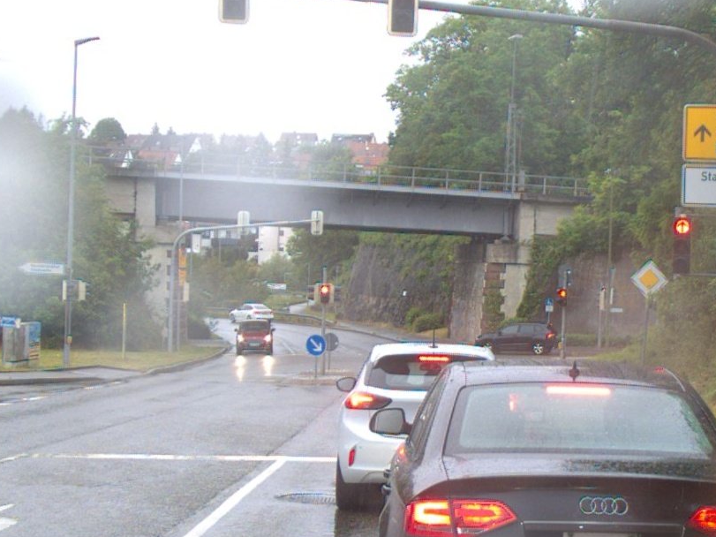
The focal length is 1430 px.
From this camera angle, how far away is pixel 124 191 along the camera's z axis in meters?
77.0

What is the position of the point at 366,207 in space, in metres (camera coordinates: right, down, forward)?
(0.54, -3.27, 80.35)

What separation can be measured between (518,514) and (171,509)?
23.8 feet

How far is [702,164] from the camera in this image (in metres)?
21.0

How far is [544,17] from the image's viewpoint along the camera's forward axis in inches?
833

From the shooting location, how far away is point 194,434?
21.7 metres

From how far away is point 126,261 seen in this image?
67.6 m

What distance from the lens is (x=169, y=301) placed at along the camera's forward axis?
77.7 metres

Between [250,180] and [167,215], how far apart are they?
483cm

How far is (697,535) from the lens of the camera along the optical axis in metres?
5.44

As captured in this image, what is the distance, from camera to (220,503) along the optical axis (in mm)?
12727

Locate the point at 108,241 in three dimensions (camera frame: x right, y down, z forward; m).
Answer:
(-11.42, -1.15, 66.73)

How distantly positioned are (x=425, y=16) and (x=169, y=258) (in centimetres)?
5781

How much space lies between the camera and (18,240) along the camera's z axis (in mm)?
65349

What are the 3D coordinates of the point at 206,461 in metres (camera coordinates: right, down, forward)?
(-1.81, 2.21, 17.25)

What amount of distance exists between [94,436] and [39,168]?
47.1 m

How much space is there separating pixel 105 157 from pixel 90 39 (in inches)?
1219
